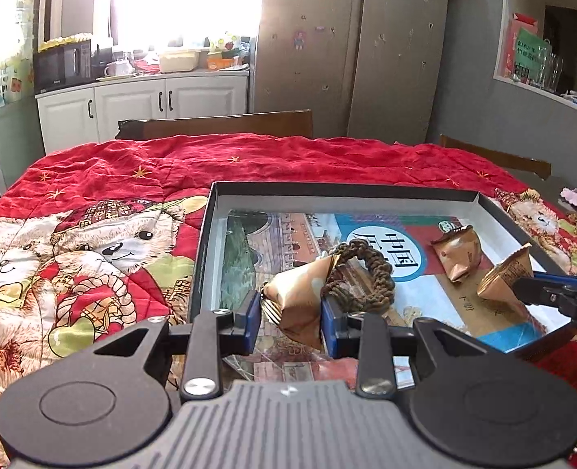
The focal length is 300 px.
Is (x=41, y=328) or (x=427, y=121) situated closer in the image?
(x=41, y=328)

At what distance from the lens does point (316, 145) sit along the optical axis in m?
0.48

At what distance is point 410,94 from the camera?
4.185ft

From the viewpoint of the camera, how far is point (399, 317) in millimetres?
201

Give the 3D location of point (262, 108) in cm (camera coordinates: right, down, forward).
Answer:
(-11.2, -54.5, 123.4)

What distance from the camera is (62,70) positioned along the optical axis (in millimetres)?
1202

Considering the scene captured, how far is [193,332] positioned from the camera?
87 mm

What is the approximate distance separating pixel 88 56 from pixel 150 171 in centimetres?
154.6

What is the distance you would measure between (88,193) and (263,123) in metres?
0.45

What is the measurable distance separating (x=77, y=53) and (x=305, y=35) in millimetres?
1281

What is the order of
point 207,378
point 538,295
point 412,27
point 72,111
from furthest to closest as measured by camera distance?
1. point 72,111
2. point 412,27
3. point 538,295
4. point 207,378

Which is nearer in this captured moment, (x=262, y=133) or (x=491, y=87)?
(x=262, y=133)

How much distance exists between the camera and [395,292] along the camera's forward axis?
0.725 ft

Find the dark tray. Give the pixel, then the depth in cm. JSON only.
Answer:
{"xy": [334, 190], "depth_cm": 29.8}

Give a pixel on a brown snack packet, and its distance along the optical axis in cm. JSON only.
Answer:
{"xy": [298, 293], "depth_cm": 14.2}

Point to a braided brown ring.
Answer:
(363, 277)

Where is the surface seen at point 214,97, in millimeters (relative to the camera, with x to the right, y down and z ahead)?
(-399, -735, 1483)

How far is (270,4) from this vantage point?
97.3cm

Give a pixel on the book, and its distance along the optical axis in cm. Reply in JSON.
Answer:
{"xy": [395, 253], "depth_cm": 26.3}

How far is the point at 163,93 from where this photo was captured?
1.41 metres

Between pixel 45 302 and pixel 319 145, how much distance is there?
1.437ft
